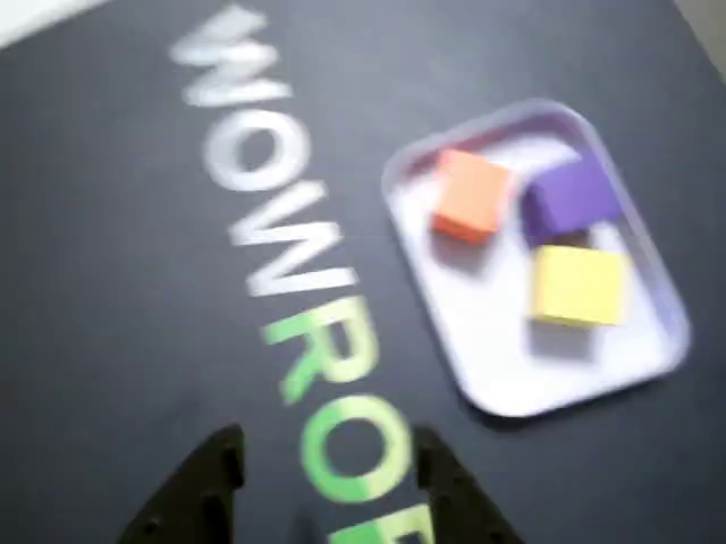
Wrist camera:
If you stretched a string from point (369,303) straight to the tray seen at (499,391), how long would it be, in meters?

0.059 m.

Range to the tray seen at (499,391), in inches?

5.8 in.

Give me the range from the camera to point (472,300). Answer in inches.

6.0 in.

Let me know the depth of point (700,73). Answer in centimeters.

16.1 cm.

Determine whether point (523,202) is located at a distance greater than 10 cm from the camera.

Yes.

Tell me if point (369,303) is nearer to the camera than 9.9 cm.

No.

